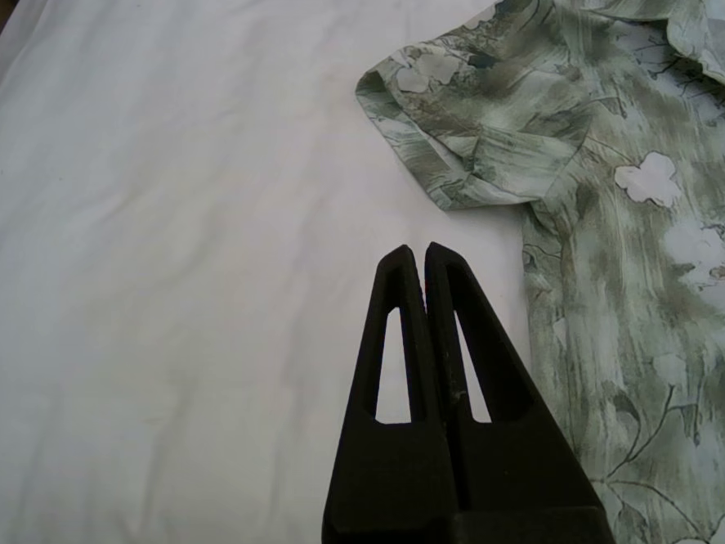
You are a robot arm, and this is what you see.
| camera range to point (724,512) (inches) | 9.2 |
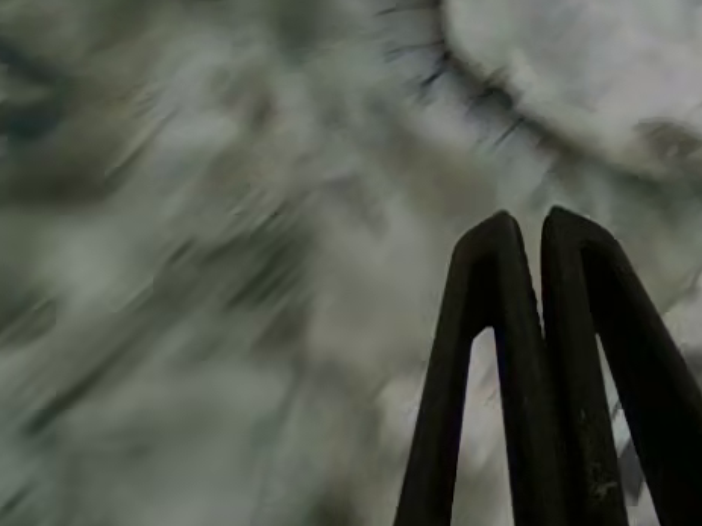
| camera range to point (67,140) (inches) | 11.3 |
